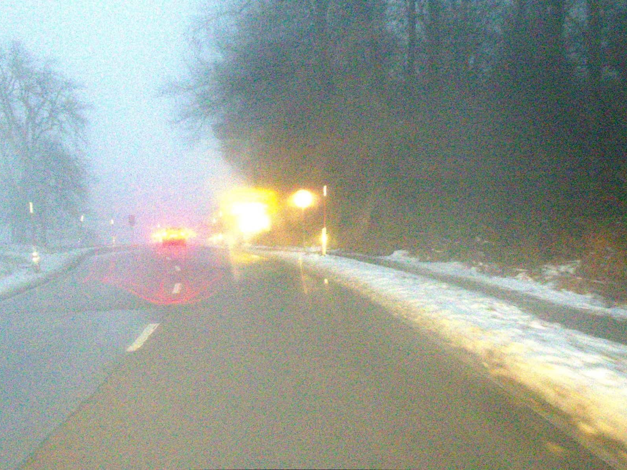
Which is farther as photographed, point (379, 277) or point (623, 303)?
point (379, 277)

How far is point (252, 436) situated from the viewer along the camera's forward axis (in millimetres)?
9475

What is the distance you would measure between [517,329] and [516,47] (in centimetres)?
2557

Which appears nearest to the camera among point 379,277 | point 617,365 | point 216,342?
point 617,365

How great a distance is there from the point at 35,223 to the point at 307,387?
29864mm

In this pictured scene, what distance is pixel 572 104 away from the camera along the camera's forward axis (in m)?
41.8

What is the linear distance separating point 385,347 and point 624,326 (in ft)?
13.6

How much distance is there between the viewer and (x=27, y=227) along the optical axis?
4080 cm

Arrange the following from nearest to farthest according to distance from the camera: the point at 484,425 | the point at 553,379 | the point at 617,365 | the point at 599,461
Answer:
the point at 599,461
the point at 484,425
the point at 553,379
the point at 617,365

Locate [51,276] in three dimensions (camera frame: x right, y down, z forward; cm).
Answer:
(-732, 115, 3746)

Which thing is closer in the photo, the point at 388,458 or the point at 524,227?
the point at 388,458

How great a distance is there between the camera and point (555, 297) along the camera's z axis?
24718mm

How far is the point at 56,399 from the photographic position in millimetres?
11541

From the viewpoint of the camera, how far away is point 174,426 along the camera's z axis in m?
9.99

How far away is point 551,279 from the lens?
2918 centimetres

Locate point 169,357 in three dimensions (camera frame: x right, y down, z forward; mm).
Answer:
(-1577, 1339, 14710)

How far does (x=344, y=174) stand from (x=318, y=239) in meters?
2.48

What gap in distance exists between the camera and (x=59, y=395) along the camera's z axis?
11903 millimetres

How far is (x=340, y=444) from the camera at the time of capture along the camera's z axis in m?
9.20

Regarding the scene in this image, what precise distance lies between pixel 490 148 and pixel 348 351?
1021 inches

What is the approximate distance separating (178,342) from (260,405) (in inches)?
228

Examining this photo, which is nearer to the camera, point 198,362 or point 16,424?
point 16,424

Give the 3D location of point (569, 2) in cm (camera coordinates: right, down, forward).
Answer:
(790, -712, 4149)
